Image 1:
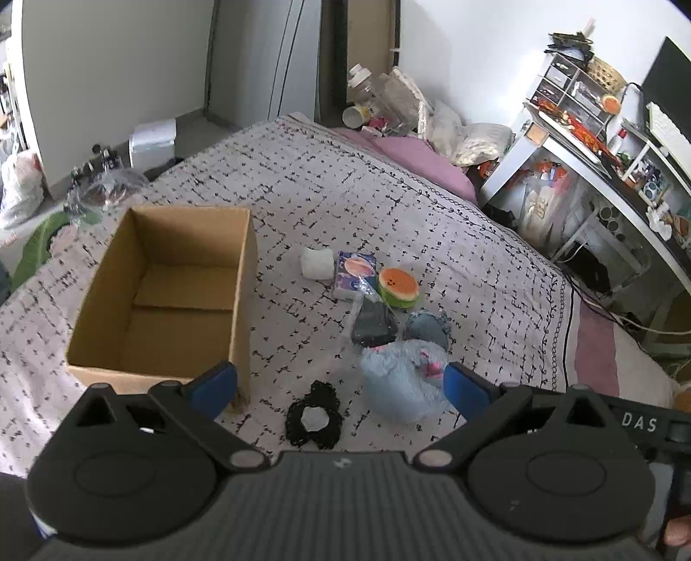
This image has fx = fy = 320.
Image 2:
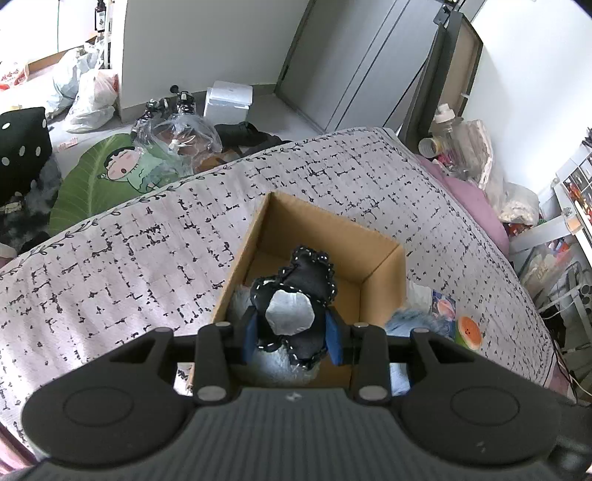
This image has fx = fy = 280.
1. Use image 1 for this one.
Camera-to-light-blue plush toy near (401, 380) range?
It's about 27.9 cm away.
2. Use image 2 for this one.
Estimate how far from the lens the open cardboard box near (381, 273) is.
Close to 29.5 cm.
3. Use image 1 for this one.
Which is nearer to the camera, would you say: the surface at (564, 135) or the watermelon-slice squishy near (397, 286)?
the watermelon-slice squishy near (397, 286)
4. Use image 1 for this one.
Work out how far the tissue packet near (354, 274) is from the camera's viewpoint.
The camera is 40.3 cm from the tissue packet near (354, 274).
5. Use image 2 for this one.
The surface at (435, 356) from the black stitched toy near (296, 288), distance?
About 8.4 cm, straight-line.
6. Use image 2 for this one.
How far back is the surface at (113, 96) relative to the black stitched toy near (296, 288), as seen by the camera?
That's about 71.3 cm.
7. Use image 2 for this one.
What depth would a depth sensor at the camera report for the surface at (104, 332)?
Maybe 21.8 cm.
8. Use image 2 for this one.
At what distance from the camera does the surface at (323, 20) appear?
101.9 cm or so.
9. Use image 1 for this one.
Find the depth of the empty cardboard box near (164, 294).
It's about 34.1 cm away.
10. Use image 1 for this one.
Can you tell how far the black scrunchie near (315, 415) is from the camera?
28.5 cm from the camera.
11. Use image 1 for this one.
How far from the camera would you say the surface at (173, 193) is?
43.7 cm from the camera.
